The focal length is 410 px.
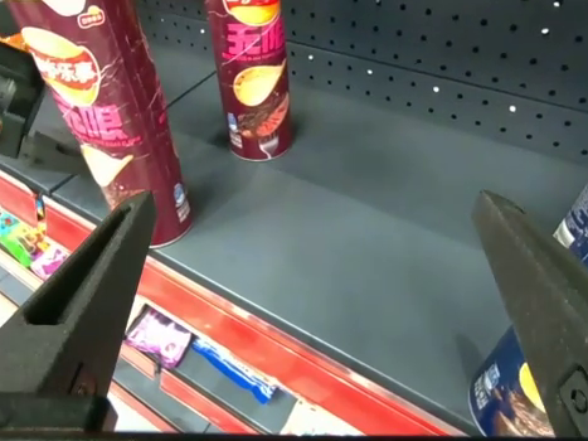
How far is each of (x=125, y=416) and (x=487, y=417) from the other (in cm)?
102.1

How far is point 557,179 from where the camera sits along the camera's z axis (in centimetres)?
39.7

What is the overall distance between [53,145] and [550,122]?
0.500 m

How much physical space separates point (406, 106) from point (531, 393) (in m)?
0.345

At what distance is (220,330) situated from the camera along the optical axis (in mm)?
317

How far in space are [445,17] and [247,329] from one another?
1.086 feet

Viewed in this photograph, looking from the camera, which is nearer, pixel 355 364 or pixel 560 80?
pixel 355 364

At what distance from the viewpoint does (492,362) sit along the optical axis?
8.76 inches

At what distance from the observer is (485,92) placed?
41.5 centimetres

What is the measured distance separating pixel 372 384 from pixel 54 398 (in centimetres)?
23.5

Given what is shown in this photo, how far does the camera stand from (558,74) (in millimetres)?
373

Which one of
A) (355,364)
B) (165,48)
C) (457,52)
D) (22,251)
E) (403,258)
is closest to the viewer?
(355,364)

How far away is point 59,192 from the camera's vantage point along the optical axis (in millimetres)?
403

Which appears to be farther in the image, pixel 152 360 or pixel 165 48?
pixel 152 360

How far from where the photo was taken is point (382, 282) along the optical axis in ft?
1.048

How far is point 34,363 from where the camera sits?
0.065m

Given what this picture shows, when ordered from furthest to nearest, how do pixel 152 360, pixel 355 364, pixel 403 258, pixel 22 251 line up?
pixel 22 251
pixel 152 360
pixel 403 258
pixel 355 364

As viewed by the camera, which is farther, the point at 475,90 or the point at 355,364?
the point at 475,90

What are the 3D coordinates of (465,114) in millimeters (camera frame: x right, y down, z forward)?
(178, -111, 440)

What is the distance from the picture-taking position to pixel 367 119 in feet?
1.534

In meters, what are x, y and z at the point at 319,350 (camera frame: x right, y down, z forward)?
(0.017, 0.090, 0.286)

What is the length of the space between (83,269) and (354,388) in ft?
0.733

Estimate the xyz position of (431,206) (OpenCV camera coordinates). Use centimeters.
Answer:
(12.1, -1.2, 37.4)
